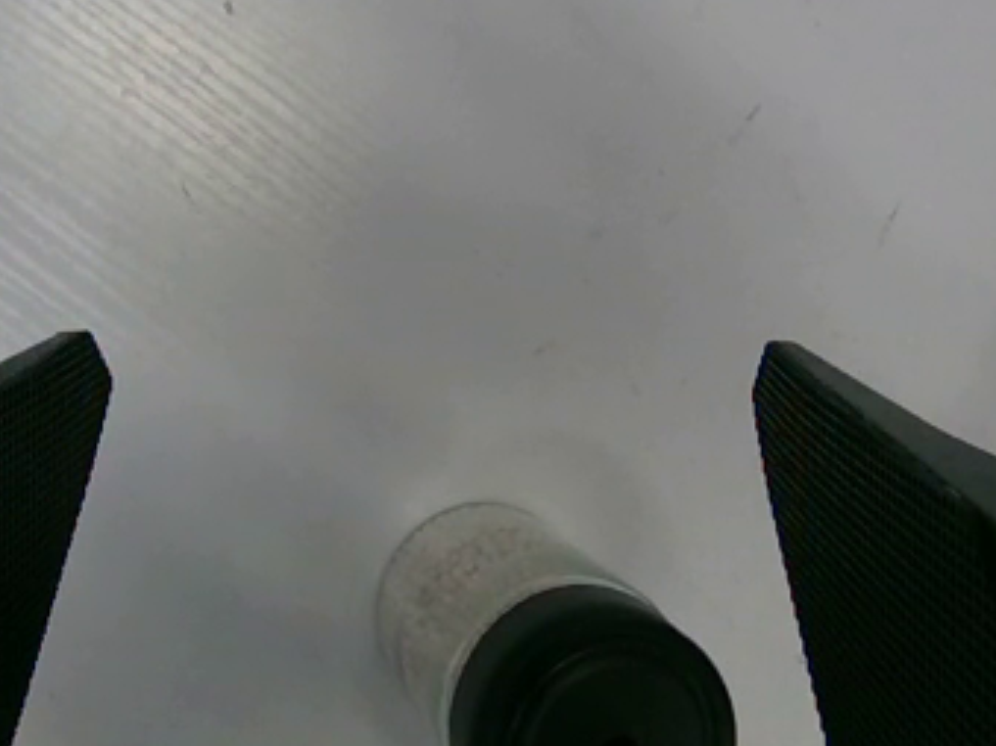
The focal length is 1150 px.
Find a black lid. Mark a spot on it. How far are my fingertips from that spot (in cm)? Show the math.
Where the fingertips would meet: pixel (422, 358), depth ≈ 14.9 cm
Black lid: pixel (594, 715), depth ≈ 24.6 cm
Ahead = object depth − fingertip depth = 24.6 − 14.9 = 9.7 cm
Right of the fingertips ≈ 3.3 cm
Down from the fingertips ≈ 8.8 cm
Total distance = √(ahead² + right² + down²) = √(9.7² + 3.3² + 8.8²) = 13.5 cm
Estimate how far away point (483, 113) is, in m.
0.355
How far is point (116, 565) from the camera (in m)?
0.326
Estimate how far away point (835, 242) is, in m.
0.387
